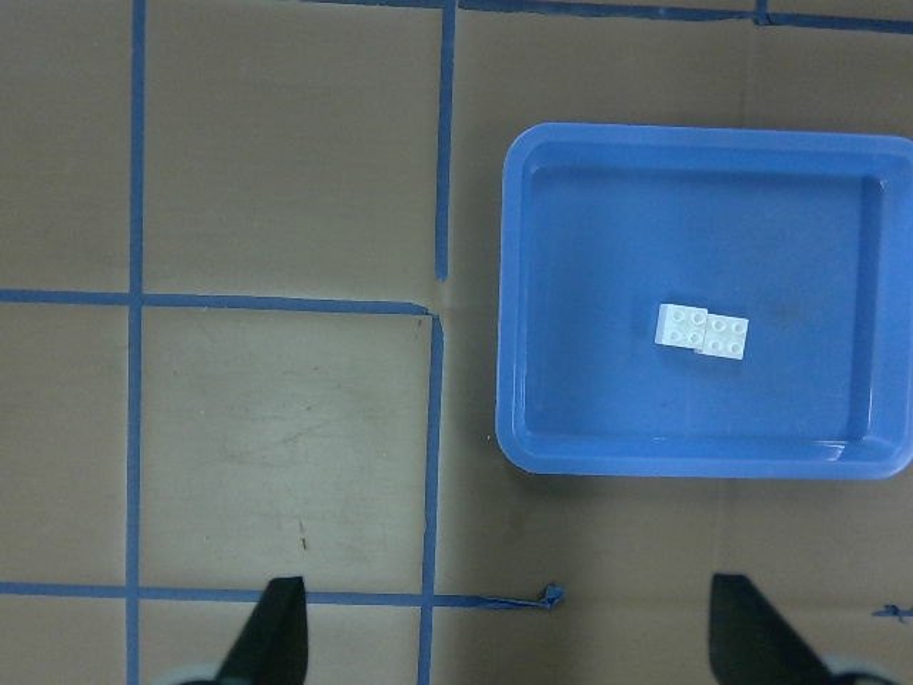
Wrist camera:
Which way should I jog the tool to line it up with the block located at <679, 327>, left or right? right
Which direction along the image's vertical axis must the gripper shift to point at the block located at <679, 327>? up
How far in the gripper's pointing direction does the block located at <679, 327> lie beyond the fingertips? In meters, please. Digits only. 0.365
